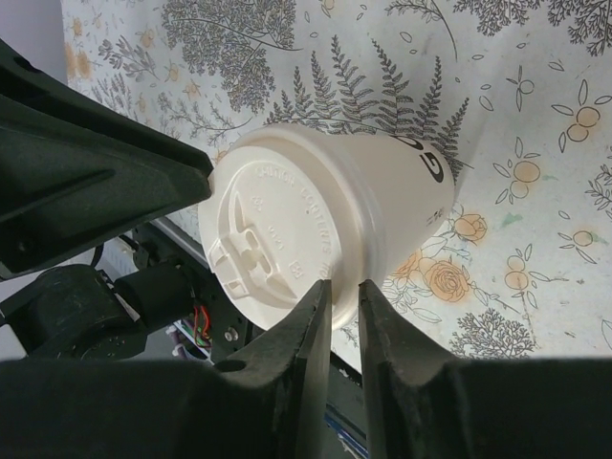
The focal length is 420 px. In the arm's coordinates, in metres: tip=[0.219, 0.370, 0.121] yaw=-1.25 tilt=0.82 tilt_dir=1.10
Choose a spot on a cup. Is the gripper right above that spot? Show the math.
Cup: at (321, 209)
Where the gripper would land: (392, 257)
Offset right in the picture ≈ -0.008 m
Offset up in the picture ≈ 0.028 m
Picture right, in the arm's axes = (cos(yaw), sin(yaw)) = (cos(-1.25), sin(-1.25)) = (0.315, -0.949)
Picture up, in the arm's axes = (-sin(yaw), cos(yaw)) = (0.949, 0.315)
Move = offset right × picture right + offset up × picture up = -0.008 × (0.315, -0.949) + 0.028 × (0.949, 0.315) = (0.024, 0.016) m
Goal = tip + move = (0.219, 0.370) + (0.024, 0.016) = (0.243, 0.386) m
Distance to move = √(0.024² + 0.016²) = 0.029 m
Lined up (within 0.02 m)? 0.029 ≥ 0.02, so no
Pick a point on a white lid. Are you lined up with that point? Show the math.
White lid: at (268, 229)
Where the gripper would land: (392, 257)
Offset right in the picture ≈ -0.037 m
Offset up in the picture ≈ 0.015 m
Picture right, in the arm's axes = (cos(yaw), sin(yaw)) = (cos(-1.25), sin(-1.25)) = (0.315, -0.949)
Picture up, in the arm's axes = (-sin(yaw), cos(yaw)) = (0.949, 0.315)
Move = offset right × picture right + offset up × picture up = -0.037 × (0.315, -0.949) + 0.015 × (0.949, 0.315) = (0.003, 0.040) m
Goal = tip + move = (0.219, 0.370) + (0.003, 0.040) = (0.222, 0.410) m
Distance to move = √(0.003² + 0.040²) = 0.040 m
Lined up (within 0.02 m)? 0.040 ≥ 0.02, so no
